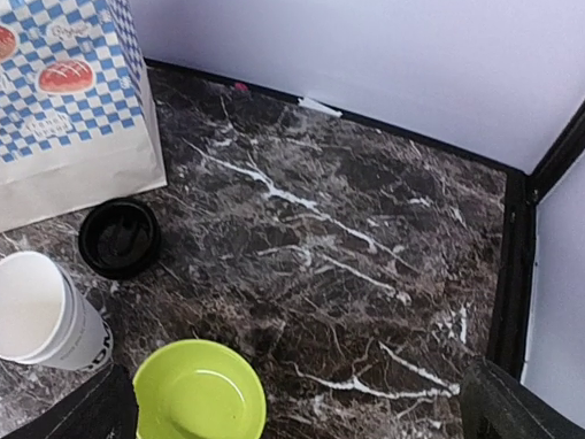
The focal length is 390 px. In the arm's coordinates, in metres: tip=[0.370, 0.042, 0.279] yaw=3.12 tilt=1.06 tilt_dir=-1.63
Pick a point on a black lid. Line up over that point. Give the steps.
Black lid: pixel (118, 232)
Going straight down, the gripper lands at: (281, 421)
Gap right in the image ≈ -0.180 m
Gap up in the image ≈ 0.179 m
Image right, in the arm's axes = (cos(yaw), sin(yaw)) = (cos(3.12), sin(3.12)) = (-1.000, 0.022)
Image up, in the arm's axes = (-sin(yaw), cos(yaw)) = (-0.022, -1.000)
Move = gap right · image right + gap up · image up = -0.180 · (-1.000, 0.022) + 0.179 · (-0.022, -1.000) = (0.176, -0.183) m
New position = tip + move = (0.370, 0.042) + (0.176, -0.183) = (0.546, -0.141) m
Distance to move = √(0.176² + (-0.183)²) = 0.254 m
Lined up to begin with (within 0.02 m)? 0.254 ≥ 0.02, so no
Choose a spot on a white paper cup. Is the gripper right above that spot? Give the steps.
White paper cup: pixel (35, 318)
Going straight down, the gripper lands at: (281, 421)
Gap right in the image ≈ -0.197 m
Gap up in the image ≈ 0.051 m
Image right, in the arm's axes = (cos(yaw), sin(yaw)) = (cos(3.12), sin(3.12)) = (-1.000, 0.022)
Image up, in the arm's axes = (-sin(yaw), cos(yaw)) = (-0.022, -1.000)
Move = gap right · image right + gap up · image up = -0.197 · (-1.000, 0.022) + 0.051 · (-0.022, -1.000) = (0.196, -0.055) m
New position = tip + move = (0.370, 0.042) + (0.196, -0.055) = (0.566, -0.013) m
Distance to move = √(0.196² + (-0.055)²) = 0.204 m
Lined up (within 0.02 m)? 0.204 ≥ 0.02, so no
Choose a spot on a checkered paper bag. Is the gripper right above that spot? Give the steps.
Checkered paper bag: pixel (49, 131)
Going straight down, the gripper lands at: (281, 421)
Gap right in the image ≈ -0.236 m
Gap up in the image ≈ 0.227 m
Image right, in the arm's axes = (cos(yaw), sin(yaw)) = (cos(3.12), sin(3.12)) = (-1.000, 0.022)
Image up, in the arm's axes = (-sin(yaw), cos(yaw)) = (-0.022, -1.000)
Move = gap right · image right + gap up · image up = -0.236 · (-1.000, 0.022) + 0.227 · (-0.022, -1.000) = (0.231, -0.232) m
New position = tip + move = (0.370, 0.042) + (0.231, -0.232) = (0.601, -0.190) m
Distance to move = √(0.231² + (-0.232)²) = 0.327 m
Lined up (within 0.02 m)? 0.327 ≥ 0.02, so no
